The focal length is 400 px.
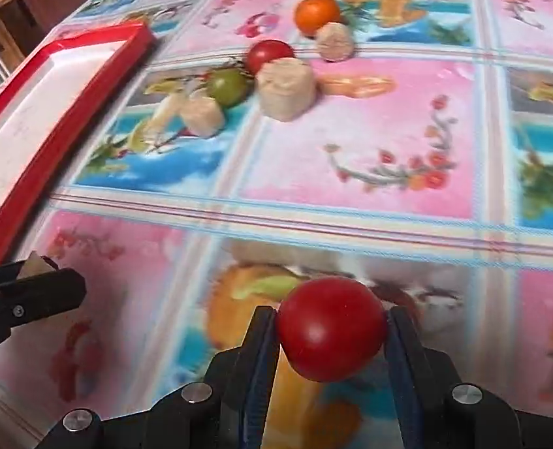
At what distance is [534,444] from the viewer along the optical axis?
5.6 cm

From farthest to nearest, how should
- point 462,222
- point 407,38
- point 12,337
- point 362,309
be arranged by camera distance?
point 407,38 > point 12,337 > point 462,222 > point 362,309

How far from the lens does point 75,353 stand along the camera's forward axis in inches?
7.41

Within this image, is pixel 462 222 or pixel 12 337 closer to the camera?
pixel 462 222

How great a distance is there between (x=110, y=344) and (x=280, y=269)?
0.314ft

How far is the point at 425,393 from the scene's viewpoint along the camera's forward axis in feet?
0.238

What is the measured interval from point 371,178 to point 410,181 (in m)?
0.020

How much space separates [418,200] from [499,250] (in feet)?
0.152

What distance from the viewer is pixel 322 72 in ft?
0.839

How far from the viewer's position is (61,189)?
27.1 cm

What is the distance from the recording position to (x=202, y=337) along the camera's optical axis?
0.175 meters

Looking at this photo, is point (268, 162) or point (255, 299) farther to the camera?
point (268, 162)

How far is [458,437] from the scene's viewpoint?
0.204 feet

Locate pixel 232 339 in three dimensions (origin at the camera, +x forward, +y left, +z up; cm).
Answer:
(17.1, 2.0, -5.0)

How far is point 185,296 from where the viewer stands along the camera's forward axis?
19.0 cm

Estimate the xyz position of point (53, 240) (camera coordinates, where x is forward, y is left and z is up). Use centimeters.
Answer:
(24.2, 15.2, -1.2)

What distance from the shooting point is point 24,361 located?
0.637 ft

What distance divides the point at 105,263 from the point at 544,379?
0.225 m

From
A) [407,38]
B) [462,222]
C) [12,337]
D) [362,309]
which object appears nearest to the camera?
[362,309]

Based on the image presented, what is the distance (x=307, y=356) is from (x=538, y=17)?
0.315 meters

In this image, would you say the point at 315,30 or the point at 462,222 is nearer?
the point at 462,222

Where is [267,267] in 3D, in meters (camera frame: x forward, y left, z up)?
(0.187, 0.004, -0.020)

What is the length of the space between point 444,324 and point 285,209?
9.6 centimetres
